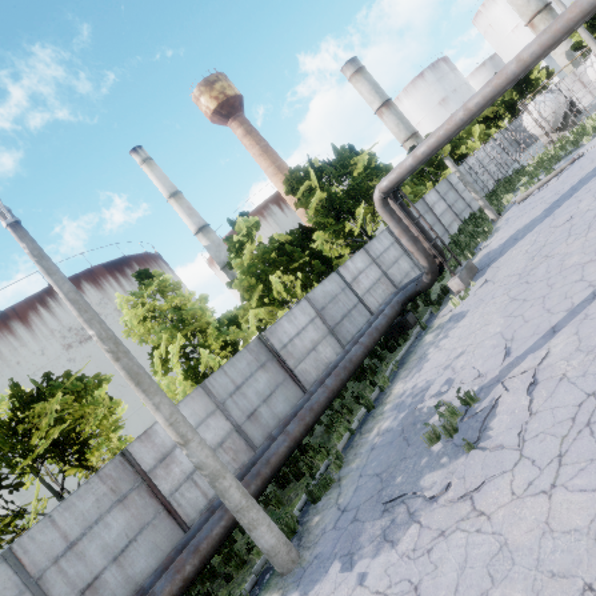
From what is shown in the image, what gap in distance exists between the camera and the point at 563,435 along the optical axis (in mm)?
5959

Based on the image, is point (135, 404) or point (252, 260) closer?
point (252, 260)

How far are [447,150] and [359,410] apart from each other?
32033mm

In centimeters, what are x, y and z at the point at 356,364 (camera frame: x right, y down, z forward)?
(207, 216, 1454)

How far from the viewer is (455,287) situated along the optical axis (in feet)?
52.9

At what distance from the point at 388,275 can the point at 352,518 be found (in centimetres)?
1553

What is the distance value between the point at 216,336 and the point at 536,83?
48455mm

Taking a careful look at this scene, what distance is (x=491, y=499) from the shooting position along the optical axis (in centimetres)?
610

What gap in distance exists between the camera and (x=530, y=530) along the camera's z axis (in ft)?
17.0

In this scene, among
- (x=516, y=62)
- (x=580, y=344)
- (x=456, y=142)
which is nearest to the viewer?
(x=580, y=344)

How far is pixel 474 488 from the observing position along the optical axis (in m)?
6.50

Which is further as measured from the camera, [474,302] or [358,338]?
[358,338]

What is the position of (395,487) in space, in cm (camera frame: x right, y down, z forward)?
(186, 344, 813)

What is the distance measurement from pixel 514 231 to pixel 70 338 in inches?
2849

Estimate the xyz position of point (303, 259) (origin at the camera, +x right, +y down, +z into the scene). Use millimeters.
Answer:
(401, -2105, 22027)

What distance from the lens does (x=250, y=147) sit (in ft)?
242

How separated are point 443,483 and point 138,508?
8649 mm

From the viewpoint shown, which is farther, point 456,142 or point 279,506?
point 456,142

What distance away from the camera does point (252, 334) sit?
19075 mm

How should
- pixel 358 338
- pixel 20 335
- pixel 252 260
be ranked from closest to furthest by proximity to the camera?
pixel 358 338
pixel 252 260
pixel 20 335

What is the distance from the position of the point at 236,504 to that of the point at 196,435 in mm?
1501

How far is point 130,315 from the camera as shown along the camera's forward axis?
17.5 meters

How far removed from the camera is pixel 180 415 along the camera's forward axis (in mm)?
8924
